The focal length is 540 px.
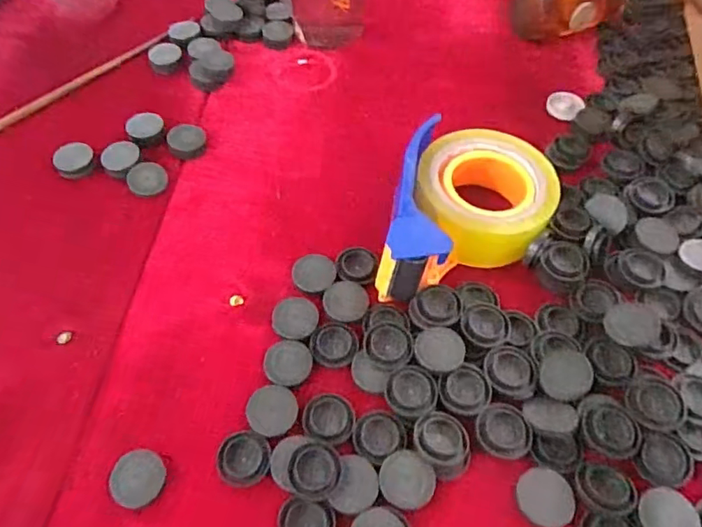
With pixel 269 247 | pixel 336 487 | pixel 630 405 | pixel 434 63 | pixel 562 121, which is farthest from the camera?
pixel 434 63

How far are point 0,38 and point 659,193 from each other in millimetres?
691

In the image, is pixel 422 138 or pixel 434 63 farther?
pixel 434 63

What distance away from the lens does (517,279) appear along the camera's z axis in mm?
414

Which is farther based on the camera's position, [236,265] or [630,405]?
[236,265]

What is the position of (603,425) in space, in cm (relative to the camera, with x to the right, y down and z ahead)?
(15.7, 10.1, 34.9)

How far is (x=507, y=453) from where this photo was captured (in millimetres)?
339

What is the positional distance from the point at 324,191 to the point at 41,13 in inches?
17.25

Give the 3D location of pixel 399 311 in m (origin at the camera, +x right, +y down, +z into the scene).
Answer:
(0.034, 0.034, 0.391)

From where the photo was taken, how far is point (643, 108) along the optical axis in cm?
51.0

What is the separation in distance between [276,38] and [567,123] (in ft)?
1.009

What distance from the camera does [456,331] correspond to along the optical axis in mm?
379

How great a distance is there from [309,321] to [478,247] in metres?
0.139

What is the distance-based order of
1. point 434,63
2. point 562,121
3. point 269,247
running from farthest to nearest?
point 434,63, point 562,121, point 269,247

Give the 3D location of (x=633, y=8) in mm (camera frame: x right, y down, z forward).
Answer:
(310, -281, 620)

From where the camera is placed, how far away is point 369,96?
542 mm

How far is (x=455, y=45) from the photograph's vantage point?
1.923ft

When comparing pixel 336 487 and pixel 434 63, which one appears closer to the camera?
pixel 336 487

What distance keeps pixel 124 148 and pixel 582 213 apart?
1.247 ft

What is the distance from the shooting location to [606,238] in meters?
0.428

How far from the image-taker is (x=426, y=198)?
406 mm

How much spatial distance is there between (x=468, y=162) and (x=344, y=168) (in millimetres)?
117

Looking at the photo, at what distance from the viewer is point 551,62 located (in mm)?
572
